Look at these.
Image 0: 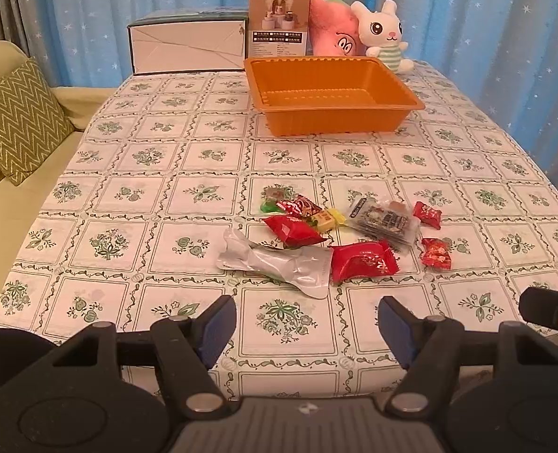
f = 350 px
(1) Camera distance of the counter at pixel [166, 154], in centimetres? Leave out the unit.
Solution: 50.0
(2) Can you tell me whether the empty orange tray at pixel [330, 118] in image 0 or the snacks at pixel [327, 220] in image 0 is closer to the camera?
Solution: snacks
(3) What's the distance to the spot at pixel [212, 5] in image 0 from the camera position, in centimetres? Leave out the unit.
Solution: 94.8
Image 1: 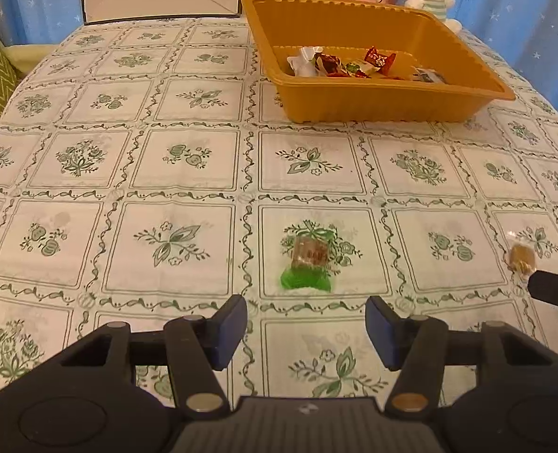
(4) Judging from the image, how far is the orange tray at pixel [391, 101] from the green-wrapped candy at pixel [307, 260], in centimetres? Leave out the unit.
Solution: 18.5
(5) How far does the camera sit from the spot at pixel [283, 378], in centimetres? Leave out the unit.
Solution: 17.9
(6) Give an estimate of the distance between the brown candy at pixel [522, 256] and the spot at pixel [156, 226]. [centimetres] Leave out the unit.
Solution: 27.9
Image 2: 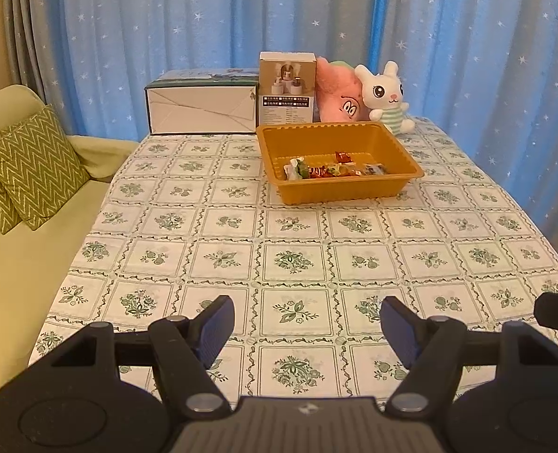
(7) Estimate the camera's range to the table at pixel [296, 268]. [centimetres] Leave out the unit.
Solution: 48.2
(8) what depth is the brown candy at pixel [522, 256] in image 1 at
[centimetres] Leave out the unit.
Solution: 23.0
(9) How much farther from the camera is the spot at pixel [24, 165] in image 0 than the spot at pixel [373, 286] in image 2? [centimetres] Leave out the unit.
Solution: 53.9
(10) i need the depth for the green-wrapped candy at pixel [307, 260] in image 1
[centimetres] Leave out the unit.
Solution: 21.0
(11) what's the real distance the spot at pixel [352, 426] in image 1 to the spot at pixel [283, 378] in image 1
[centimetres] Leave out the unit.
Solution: 13.5
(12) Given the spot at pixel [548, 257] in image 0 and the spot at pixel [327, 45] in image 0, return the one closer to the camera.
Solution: spot at pixel [548, 257] in image 0
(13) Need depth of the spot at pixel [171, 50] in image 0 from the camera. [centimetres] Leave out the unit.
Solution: 69.6
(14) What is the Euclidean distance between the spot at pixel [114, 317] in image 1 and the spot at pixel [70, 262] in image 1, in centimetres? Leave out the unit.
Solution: 5.6
